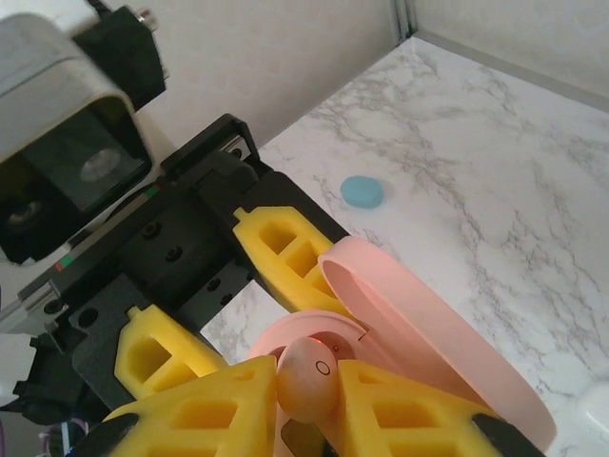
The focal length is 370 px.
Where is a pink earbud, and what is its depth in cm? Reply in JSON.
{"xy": [306, 377], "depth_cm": 8.9}
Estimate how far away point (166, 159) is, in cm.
14.0
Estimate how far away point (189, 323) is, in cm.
16.2
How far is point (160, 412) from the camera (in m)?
0.063
